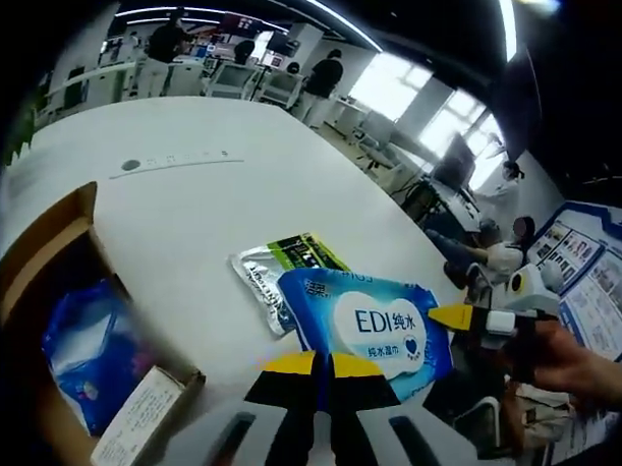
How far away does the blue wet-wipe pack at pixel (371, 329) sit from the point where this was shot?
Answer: 12.9 cm
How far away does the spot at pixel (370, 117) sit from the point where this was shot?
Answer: 364.1 cm
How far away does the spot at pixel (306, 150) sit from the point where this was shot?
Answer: 64.2 cm
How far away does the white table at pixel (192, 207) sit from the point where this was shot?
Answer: 28.9 cm
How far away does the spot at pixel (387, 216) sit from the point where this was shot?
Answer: 55.9 cm
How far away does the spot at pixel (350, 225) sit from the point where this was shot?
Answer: 43.5 cm
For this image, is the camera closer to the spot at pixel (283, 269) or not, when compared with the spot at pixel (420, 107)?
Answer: yes
